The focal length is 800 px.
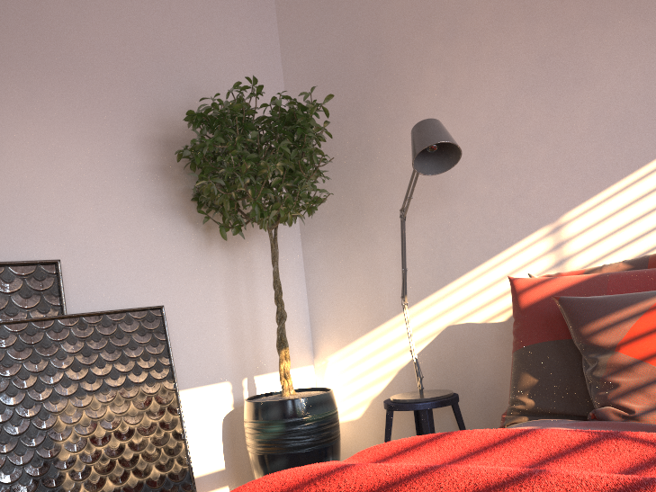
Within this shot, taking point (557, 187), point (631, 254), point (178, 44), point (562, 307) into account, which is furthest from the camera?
point (178, 44)

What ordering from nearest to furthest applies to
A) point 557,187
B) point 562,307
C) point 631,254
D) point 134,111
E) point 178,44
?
1. point 562,307
2. point 631,254
3. point 557,187
4. point 134,111
5. point 178,44

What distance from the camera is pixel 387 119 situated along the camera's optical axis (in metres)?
3.97

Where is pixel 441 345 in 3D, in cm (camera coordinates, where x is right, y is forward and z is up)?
(54, 378, -47)

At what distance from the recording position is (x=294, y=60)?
4392 mm

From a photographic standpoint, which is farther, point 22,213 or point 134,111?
point 134,111

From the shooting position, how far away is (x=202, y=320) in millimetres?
3832

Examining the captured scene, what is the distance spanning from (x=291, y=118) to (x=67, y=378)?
1.49 metres

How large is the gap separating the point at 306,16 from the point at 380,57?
587 mm

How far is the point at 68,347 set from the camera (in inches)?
123

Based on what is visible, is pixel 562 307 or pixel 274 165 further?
pixel 274 165

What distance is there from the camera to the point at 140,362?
3331 millimetres

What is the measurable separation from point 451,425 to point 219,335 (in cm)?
120

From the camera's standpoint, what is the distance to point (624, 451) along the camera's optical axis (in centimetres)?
149

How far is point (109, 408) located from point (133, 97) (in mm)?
1444

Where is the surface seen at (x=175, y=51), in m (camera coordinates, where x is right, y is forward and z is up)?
(-0.75, 3.92, 0.95)

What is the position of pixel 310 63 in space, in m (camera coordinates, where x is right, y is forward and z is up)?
(-0.10, 4.31, 0.98)

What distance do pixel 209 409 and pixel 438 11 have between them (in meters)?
2.17

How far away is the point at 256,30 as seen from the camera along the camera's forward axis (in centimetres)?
435

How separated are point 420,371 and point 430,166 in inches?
37.6

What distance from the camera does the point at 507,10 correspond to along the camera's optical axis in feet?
11.5

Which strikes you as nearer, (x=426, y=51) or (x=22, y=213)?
(x=22, y=213)

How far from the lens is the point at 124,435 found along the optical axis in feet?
10.5
